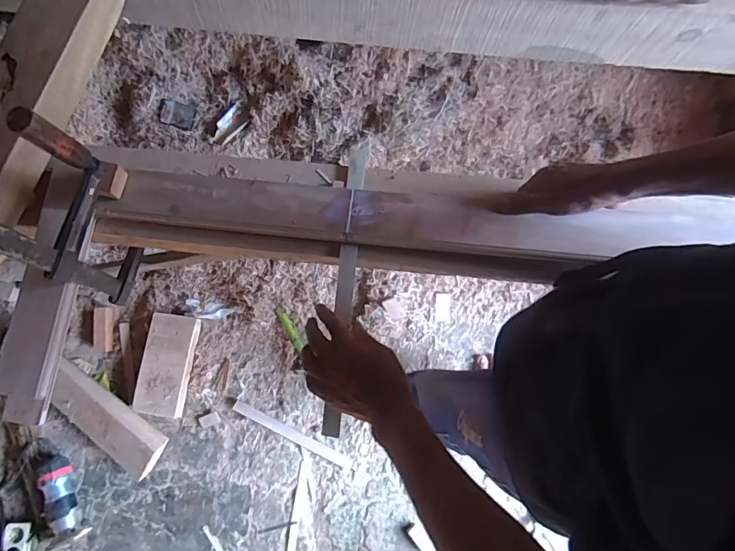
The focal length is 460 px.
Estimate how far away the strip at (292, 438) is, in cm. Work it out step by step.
Edge pixels: (233, 404), (351, 466)
Real size: about 35.7 cm
Size in pixels = sqrt((351 - 233)^2 + (466 - 404)^2) = 133 px
Distance from the camera = focal length * real size / size in pixels = 460 * 35.7 / 133 = 123.5 cm
